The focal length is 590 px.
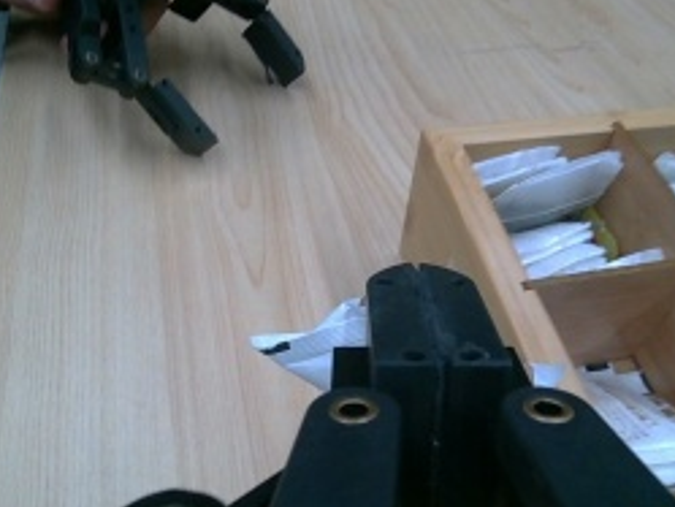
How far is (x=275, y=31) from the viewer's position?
1.130ft

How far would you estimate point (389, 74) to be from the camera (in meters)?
0.38

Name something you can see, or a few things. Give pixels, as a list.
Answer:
- sachet (318, 342)

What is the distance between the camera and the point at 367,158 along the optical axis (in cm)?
32.8

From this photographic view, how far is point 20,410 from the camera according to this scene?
0.23m

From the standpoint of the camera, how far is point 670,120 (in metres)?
0.24

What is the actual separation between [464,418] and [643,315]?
0.536ft

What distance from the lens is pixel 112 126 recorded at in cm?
33.7

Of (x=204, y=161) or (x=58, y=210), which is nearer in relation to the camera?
(x=58, y=210)

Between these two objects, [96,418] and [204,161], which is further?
[204,161]

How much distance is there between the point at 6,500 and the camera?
0.21 metres

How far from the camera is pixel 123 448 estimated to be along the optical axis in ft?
0.72

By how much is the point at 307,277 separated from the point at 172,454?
9.6 cm

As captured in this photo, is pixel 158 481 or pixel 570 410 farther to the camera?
pixel 158 481

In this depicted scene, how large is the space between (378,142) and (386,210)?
0.176 ft

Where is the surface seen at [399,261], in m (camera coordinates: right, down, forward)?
(0.030, 0.004, 0.283)

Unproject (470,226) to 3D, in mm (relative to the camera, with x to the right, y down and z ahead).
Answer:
(45, -9, 198)

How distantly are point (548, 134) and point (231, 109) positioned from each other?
0.634ft
